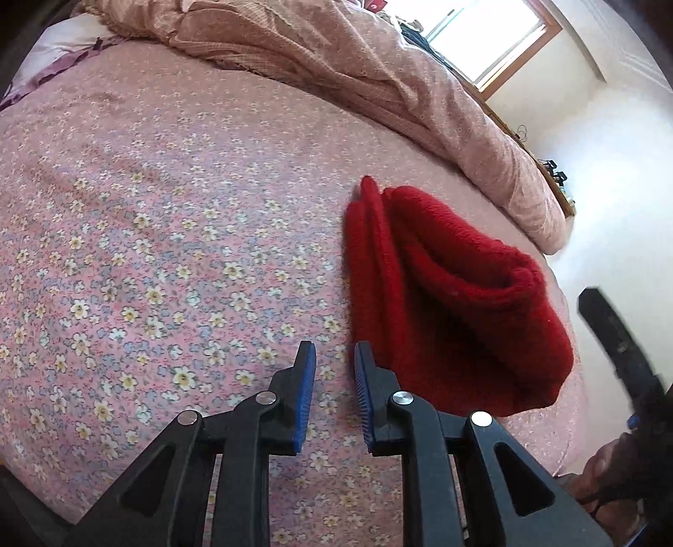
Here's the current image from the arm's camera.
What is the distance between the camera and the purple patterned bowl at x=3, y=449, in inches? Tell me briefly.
I'd need a view that shows the purple patterned bowl, and this one doesn't.
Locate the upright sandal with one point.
I can't spot any upright sandal.
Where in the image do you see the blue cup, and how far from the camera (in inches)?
I don't see the blue cup anywhere in the frame.
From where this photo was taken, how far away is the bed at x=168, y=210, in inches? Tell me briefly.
Close to 5.9 inches.
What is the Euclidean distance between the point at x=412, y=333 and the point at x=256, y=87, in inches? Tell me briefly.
I get 15.8 inches.
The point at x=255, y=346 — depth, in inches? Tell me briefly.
About 5.6 inches.
